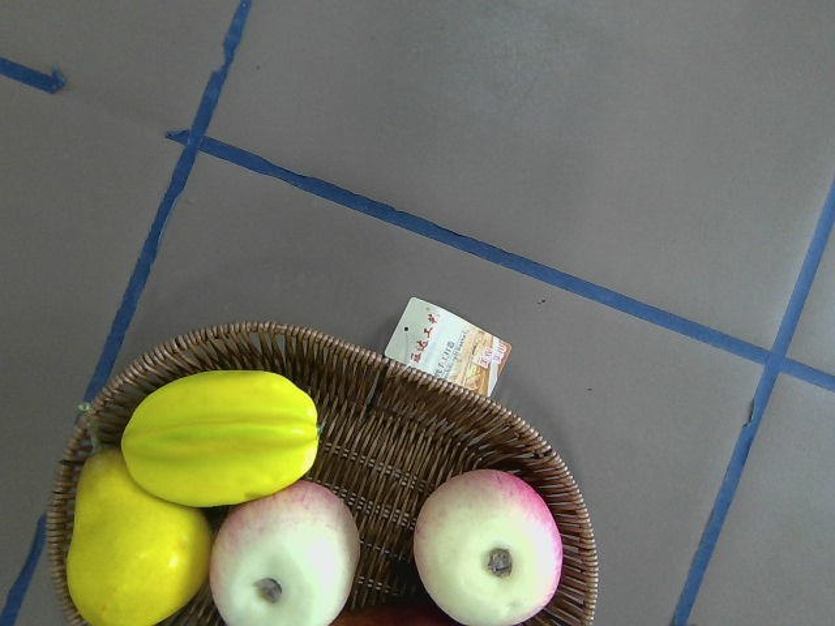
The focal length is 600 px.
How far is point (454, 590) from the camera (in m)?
0.31
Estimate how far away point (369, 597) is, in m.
0.37
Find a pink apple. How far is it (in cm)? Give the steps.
Position in the image: (488, 544)
Edge pixels: (414, 547), (561, 547)
Apparent span = 561 - 414 = 147 px
Physical span: about 7.8 cm
Distance = focal length * physical span / apparent span = 600 * 7.8 / 147 = 31.8 cm
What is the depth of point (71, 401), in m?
0.38
